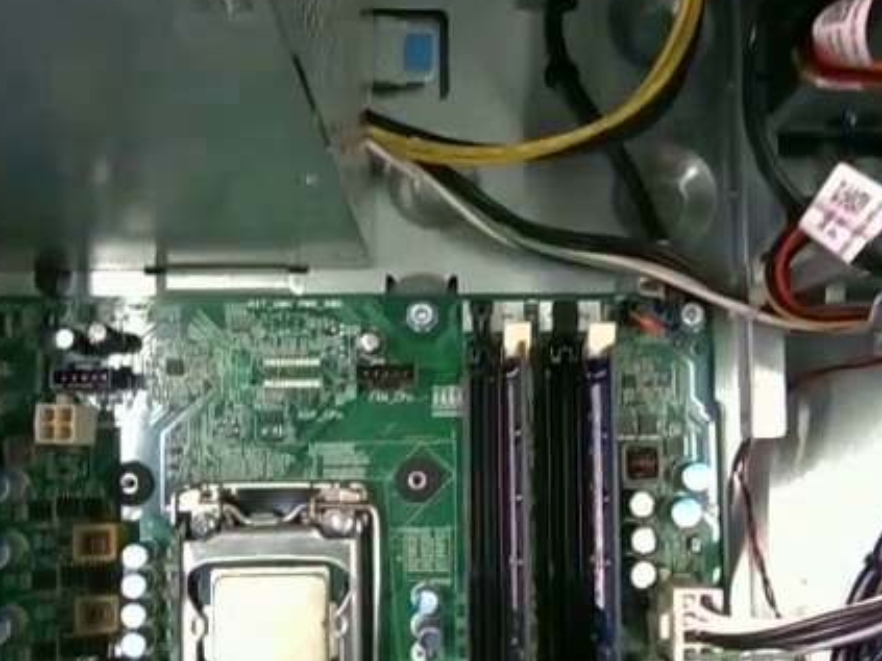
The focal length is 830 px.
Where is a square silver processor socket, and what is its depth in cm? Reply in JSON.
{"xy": [272, 614], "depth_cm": 21.1}
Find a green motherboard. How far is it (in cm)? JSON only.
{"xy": [86, 509], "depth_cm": 21.5}
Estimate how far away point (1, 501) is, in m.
0.21
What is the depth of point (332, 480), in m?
0.22
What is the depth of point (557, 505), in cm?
21.4
